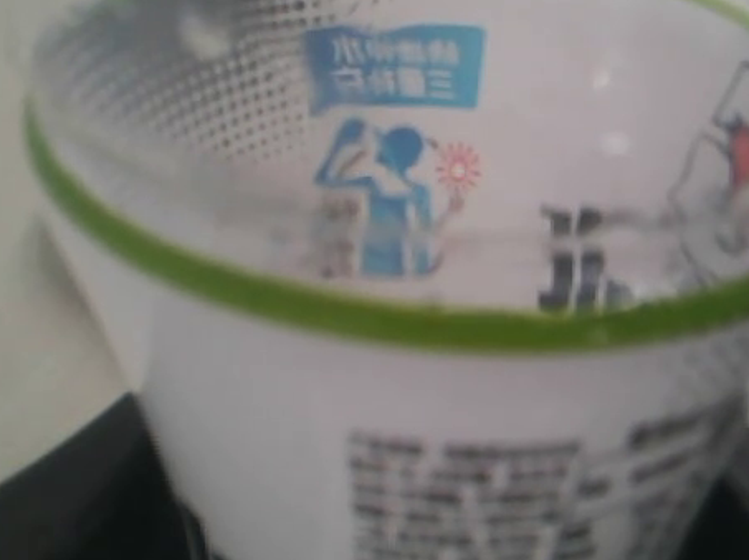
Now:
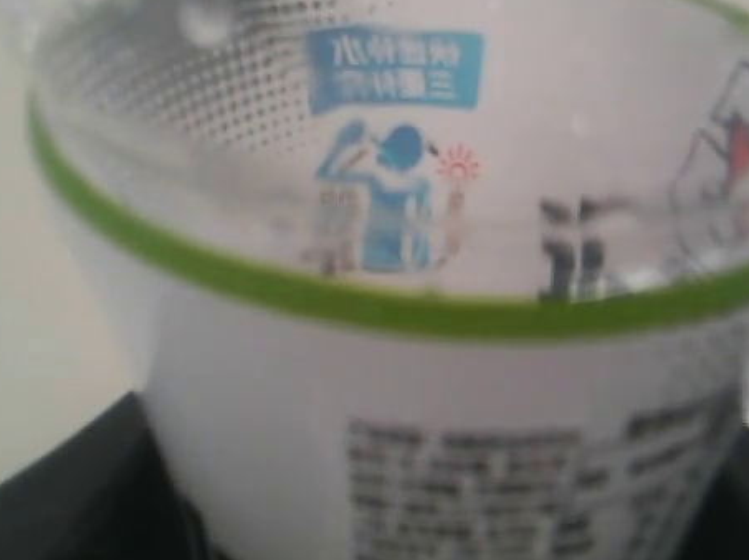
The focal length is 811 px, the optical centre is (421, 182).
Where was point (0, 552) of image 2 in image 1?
on the gripper
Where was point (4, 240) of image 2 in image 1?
out of view
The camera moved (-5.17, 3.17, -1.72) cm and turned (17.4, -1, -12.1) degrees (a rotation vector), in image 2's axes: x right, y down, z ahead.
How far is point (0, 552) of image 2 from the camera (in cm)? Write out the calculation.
In image 1: it moves with the camera, so can't triangulate
Depth by eye ~ 6.0 cm
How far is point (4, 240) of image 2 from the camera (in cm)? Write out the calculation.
In image 1: out of view, so can't triangulate
Depth by eye ~ 27.3 cm
